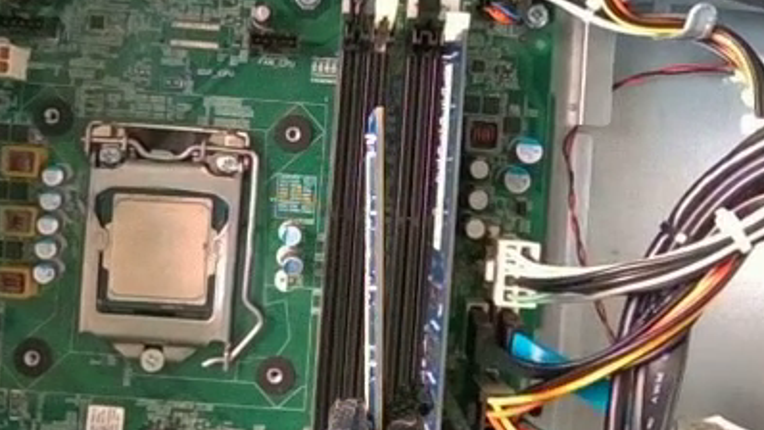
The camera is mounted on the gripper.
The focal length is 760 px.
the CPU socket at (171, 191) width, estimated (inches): 2
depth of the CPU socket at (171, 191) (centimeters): 23
